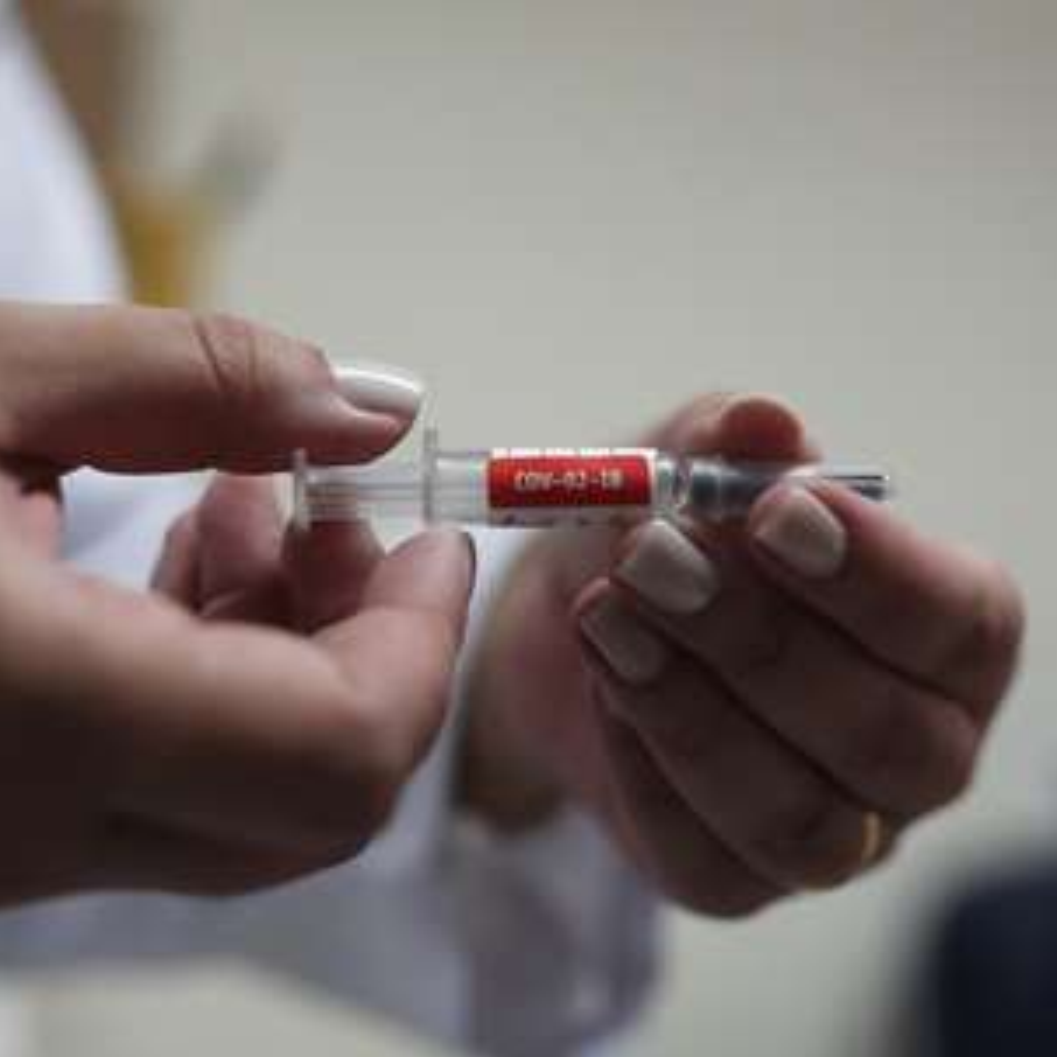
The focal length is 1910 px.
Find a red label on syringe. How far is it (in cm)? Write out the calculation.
Pixel: (572, 484)
Opposite edges: (488, 484), (656, 484)
Size in the image = 656 - 488 = 168 px
Real size ≈ 2.3 cm
Distance = focal length × real size / size in the image = 1910 × 2.3 / 168 = 26.1 cm
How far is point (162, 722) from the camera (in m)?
0.20
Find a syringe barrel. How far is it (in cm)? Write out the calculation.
Pixel: (547, 488)
Opposite edges: (295, 488), (883, 481)
Size in the image = √((883 - 295)² + (488 - 481)²) = 588 px
Real size ≈ 8.2 cm
Distance = focal length × real size / size in the image = 1910 × 8.2 / 588 = 26.6 cm
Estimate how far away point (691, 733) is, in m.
0.28
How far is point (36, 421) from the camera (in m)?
0.23
